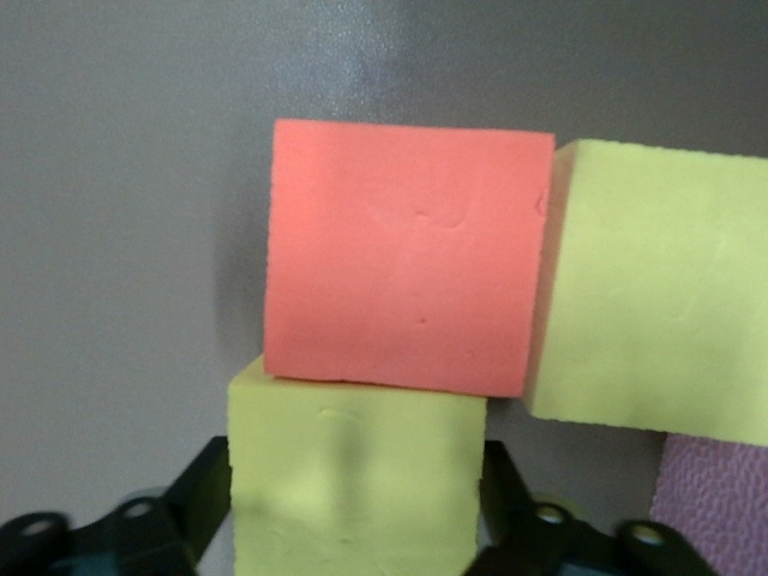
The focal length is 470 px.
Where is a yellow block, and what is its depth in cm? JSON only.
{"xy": [354, 481], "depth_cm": 11.6}
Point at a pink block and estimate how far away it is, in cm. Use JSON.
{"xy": [714, 505], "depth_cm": 13.8}
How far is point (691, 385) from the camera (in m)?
0.103
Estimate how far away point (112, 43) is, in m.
0.156
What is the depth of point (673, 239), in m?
0.099
